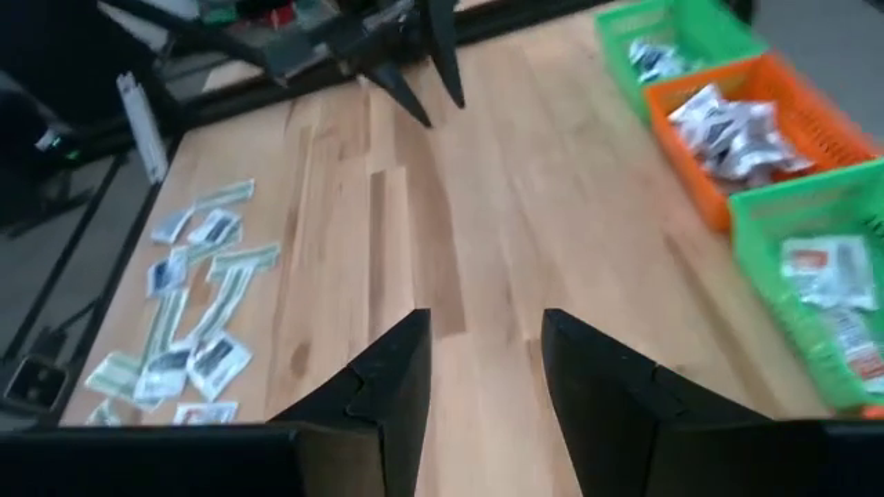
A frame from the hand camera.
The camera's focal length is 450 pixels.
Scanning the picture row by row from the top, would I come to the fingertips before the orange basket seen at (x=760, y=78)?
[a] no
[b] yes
a
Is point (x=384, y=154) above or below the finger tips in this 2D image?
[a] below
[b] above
b
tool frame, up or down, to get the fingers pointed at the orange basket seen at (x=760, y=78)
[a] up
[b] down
a
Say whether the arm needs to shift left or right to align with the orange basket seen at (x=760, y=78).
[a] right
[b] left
a
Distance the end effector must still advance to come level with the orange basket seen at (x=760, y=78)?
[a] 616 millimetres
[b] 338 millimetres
b
